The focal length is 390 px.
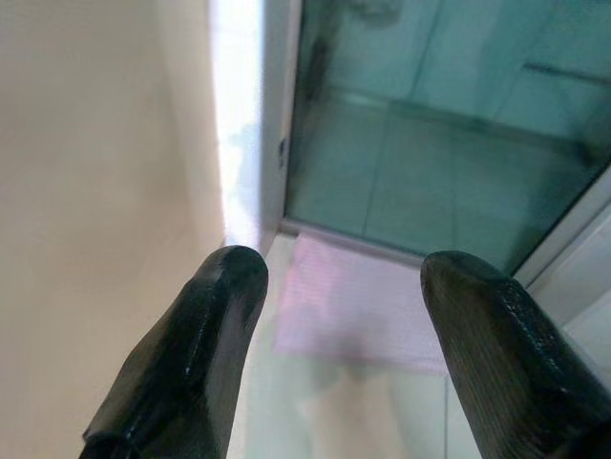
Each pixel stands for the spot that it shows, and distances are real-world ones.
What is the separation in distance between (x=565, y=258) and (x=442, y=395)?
1.337ft

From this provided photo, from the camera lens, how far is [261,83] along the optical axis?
679 mm

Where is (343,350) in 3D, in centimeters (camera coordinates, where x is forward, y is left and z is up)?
(85.9, -7.6, -26.9)

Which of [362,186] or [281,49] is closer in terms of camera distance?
[281,49]

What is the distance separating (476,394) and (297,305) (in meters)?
0.84

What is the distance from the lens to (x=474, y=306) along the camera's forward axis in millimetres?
74

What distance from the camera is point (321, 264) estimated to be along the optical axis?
0.96 metres

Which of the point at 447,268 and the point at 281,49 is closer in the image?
the point at 447,268

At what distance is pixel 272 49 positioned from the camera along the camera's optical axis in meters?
0.68

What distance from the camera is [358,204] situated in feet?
3.49

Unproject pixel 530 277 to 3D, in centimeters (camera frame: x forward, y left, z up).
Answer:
(96.7, -55.3, -12.3)

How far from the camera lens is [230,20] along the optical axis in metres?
0.58

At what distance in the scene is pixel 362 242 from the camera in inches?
40.61

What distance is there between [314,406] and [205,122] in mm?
599

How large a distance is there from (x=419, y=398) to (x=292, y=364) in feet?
0.93

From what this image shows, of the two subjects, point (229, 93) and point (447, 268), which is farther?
point (229, 93)

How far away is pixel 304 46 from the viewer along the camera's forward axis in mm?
813

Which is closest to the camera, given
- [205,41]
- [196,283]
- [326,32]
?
[196,283]

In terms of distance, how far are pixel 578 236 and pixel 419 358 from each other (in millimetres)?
435

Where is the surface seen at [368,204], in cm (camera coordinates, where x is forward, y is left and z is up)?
(105.3, -16.0, 6.6)

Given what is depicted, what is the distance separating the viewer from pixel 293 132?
0.95m

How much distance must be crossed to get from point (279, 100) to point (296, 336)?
505 millimetres

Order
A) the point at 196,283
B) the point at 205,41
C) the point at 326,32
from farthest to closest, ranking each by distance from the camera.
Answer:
the point at 326,32 → the point at 205,41 → the point at 196,283
